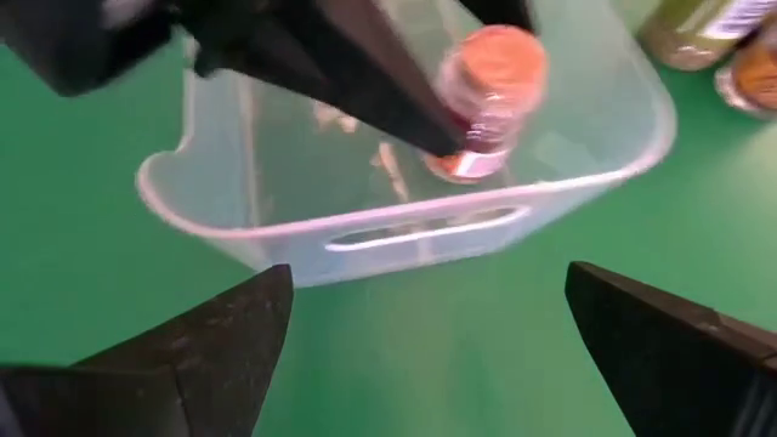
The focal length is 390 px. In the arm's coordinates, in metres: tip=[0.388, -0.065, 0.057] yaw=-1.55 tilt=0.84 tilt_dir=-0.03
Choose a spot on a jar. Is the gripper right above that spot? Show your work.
Jar: pixel (492, 78)
Going straight down, the gripper lands at: (402, 329)
Gap right in the image ≈ 0.027 m
Gap up in the image ≈ 0.072 m
Image right, in the arm's axes = (cos(yaw), sin(yaw)) = (cos(-1.55), sin(-1.55)) = (0.021, -1.000)
Image up, in the arm's axes = (-sin(yaw), cos(yaw)) = (1.000, 0.021)
Move = gap right × image right + gap up × image up = 0.027 × (0.021, -1.000) + 0.072 × (1.000, 0.021) = (0.073, -0.025) m
Target = tip + move = (0.388, -0.065) + (0.073, -0.025) = (0.461, -0.090) m
Distance to move = √(0.073² + (-0.025)²) = 0.077 m
Lined up (within 0.02 m)? 0.077 ≥ 0.02, so no
